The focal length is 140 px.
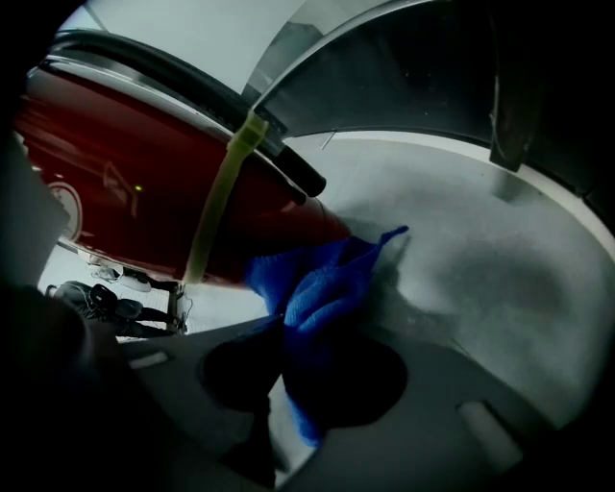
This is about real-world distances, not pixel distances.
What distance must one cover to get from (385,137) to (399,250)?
0.189 m

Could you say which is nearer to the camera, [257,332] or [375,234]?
[257,332]

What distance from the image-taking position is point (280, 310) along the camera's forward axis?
0.345 feet

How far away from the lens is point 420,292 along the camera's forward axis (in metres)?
0.114

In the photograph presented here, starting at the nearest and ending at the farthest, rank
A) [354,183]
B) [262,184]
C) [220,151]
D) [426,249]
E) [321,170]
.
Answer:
[220,151] → [262,184] → [426,249] → [354,183] → [321,170]

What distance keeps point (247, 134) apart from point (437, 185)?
7.40 inches

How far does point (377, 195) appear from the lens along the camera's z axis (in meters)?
0.175

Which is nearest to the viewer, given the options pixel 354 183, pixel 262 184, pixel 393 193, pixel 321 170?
pixel 262 184

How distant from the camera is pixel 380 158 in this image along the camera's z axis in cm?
18.6

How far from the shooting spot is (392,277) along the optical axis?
13.6cm

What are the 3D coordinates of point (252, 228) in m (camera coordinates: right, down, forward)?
(-0.036, -0.011, 0.086)

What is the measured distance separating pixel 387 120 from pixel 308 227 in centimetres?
22.4

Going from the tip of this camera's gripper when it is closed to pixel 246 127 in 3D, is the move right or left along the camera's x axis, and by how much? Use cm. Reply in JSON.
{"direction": "left", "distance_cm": 3.0}

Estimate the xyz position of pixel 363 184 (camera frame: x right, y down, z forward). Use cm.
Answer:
(7.8, -8.9, 19.4)

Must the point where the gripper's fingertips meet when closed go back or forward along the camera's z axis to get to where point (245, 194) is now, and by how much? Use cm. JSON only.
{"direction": "back", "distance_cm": 2.8}

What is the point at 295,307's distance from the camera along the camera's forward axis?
88mm

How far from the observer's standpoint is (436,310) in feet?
0.324

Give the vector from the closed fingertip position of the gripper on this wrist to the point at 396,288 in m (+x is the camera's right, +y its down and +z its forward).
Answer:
(0.094, -0.011, 0.023)

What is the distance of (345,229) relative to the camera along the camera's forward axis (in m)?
0.166

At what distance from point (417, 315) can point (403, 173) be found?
16.7cm

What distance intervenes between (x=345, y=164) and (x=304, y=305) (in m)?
0.240

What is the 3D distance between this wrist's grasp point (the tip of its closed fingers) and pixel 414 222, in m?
0.146

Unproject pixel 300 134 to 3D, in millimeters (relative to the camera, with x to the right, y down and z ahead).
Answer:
(-29, -348, 382)

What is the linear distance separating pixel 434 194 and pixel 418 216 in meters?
0.033

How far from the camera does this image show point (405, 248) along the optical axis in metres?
0.135

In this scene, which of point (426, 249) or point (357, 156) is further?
point (357, 156)

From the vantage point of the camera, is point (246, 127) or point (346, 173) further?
point (346, 173)
